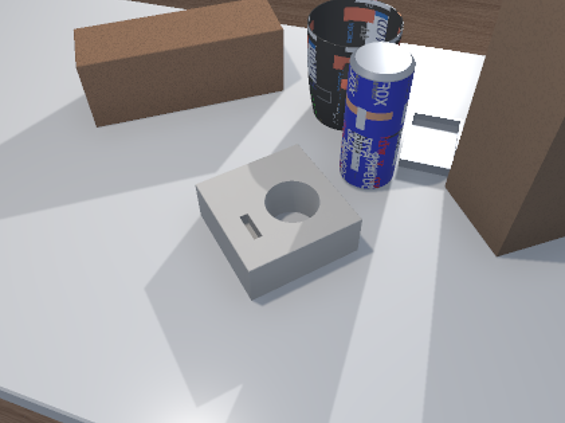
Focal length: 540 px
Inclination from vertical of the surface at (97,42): 90 degrees
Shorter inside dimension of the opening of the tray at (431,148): 0.047 m
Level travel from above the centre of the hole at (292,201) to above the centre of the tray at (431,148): 0.182 m
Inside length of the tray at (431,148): 0.071 m
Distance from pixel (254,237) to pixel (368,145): 0.129 m
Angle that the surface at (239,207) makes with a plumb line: 89 degrees
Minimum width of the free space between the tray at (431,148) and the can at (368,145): 0.007 m
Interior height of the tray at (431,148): 0.008 m
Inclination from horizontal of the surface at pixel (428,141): 0 degrees
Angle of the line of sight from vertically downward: 40 degrees
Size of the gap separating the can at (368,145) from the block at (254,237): 0.034 m
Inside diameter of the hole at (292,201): 0.047 m
